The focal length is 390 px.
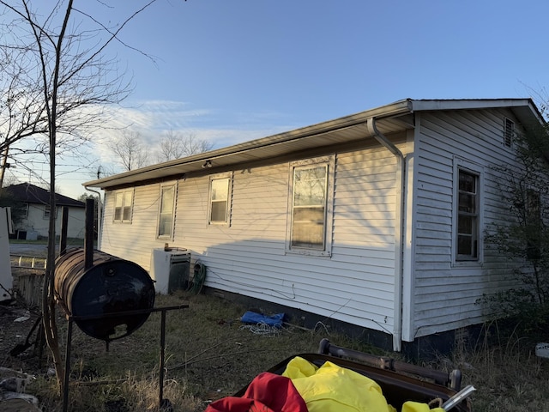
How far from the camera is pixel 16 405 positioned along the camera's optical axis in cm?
284

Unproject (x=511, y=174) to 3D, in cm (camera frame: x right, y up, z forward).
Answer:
(434, 57, 711)

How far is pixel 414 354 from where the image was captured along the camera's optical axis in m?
5.16

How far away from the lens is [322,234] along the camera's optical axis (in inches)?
250

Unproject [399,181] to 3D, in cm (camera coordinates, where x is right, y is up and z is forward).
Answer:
(169, 33, 527)

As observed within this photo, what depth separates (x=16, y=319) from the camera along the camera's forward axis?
6.33m

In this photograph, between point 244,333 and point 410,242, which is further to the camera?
point 244,333

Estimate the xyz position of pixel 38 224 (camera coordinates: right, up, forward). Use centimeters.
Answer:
(-1935, -151, 3183)

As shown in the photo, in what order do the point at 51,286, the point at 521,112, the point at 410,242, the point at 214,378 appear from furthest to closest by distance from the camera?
1. the point at 521,112
2. the point at 410,242
3. the point at 214,378
4. the point at 51,286

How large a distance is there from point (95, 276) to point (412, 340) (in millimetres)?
3902

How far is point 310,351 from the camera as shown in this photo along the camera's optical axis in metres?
5.23

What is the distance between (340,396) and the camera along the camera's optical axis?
5.12ft

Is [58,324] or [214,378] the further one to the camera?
[58,324]

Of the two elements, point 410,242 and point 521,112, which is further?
point 521,112

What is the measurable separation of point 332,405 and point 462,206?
17.8 ft

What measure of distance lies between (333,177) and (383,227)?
1243 millimetres

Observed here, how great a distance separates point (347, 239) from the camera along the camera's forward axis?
19.5 ft

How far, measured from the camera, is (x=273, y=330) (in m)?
6.29

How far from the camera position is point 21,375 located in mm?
3562

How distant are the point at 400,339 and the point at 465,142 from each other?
328 centimetres

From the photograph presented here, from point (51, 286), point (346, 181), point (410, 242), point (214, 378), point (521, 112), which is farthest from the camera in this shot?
point (521, 112)

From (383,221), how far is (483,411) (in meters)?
2.51

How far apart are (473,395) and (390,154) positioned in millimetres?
3080
